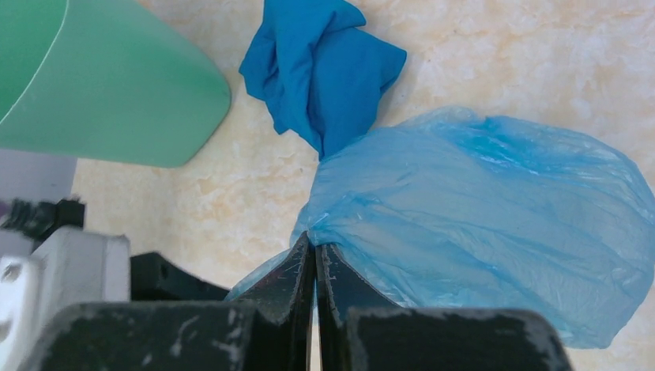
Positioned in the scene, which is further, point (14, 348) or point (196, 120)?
point (196, 120)

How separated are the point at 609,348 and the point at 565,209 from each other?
0.523ft

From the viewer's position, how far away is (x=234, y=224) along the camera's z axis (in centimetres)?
51.8

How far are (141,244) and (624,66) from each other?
71.3cm

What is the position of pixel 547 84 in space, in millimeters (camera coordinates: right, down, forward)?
(251, -116, 390)

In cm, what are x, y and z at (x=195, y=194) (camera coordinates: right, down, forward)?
(-21.4, 1.4, 55.0)

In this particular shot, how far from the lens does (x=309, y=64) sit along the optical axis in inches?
16.33

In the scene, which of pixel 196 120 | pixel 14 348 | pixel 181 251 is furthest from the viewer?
pixel 181 251

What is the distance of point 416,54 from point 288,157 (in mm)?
222

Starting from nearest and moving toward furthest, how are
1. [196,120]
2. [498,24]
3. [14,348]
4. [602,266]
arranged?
[14,348] < [602,266] < [498,24] < [196,120]

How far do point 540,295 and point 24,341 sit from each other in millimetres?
346

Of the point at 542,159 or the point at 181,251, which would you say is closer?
the point at 542,159

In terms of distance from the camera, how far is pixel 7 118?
30.9 centimetres

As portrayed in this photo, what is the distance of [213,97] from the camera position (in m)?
0.50

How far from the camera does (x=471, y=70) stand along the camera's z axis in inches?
16.56

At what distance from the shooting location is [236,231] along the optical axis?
1.693 ft

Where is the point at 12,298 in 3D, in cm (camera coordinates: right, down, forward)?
(-9.6, 3.4, 10.2)

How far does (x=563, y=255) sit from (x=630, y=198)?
0.09 m

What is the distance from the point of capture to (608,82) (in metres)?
0.37

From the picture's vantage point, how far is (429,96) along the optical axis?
435 millimetres

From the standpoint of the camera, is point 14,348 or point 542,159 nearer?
point 14,348

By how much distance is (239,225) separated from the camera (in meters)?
0.52

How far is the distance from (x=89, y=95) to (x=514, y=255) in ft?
1.45
